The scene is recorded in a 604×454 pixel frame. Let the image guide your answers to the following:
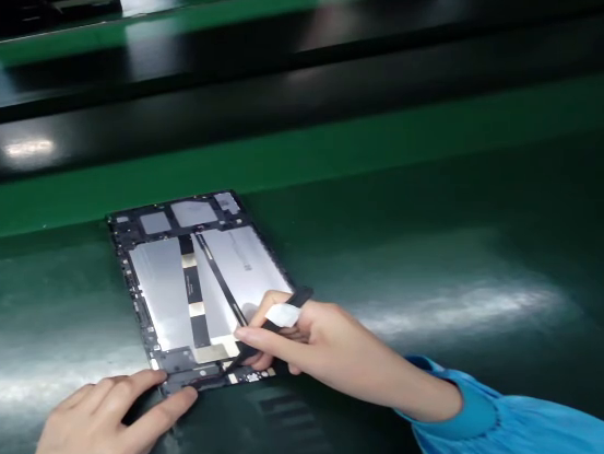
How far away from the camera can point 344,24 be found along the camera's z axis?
1050 mm

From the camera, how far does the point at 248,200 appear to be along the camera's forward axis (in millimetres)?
443

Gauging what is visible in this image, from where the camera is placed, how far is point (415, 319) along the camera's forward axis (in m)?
0.400

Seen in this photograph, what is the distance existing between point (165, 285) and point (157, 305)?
1.02 inches

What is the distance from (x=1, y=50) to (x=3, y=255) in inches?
27.12

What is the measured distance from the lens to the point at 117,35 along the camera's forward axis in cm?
67.6

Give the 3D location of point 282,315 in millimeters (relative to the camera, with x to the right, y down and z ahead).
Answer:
(-12, 85, 274)

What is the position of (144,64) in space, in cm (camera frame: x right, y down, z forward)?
(-36.4, -55.4, 82.4)

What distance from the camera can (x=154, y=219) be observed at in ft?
1.181

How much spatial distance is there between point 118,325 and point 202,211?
18.2 centimetres

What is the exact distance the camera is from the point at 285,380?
11.73 inches

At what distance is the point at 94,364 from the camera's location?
27.5 cm

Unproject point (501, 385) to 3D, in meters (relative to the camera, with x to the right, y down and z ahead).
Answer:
(0.146, 0.170, 0.382)

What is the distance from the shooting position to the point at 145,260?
1.079ft

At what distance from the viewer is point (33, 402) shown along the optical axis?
0.784 feet

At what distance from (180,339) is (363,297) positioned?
187mm

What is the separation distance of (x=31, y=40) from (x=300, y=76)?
0.745 m
